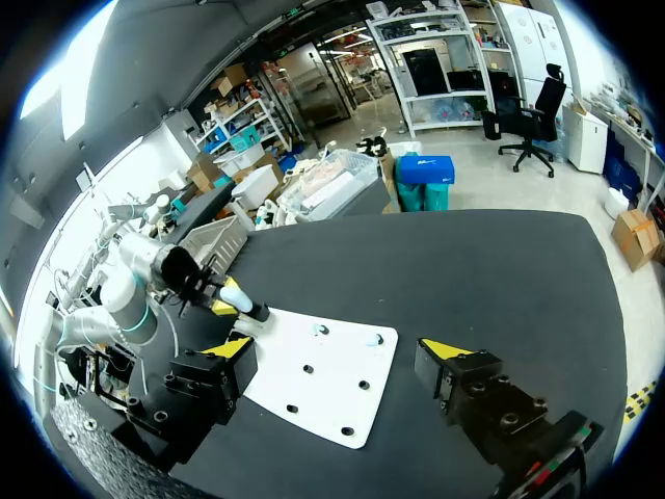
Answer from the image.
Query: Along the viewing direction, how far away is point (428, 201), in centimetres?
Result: 120.7
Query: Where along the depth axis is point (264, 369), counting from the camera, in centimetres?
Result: 29.0
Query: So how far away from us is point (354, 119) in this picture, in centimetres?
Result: 417.8
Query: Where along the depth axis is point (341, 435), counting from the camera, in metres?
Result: 0.193
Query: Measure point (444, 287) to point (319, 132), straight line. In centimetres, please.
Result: 515.9
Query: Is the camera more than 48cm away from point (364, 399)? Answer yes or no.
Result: No
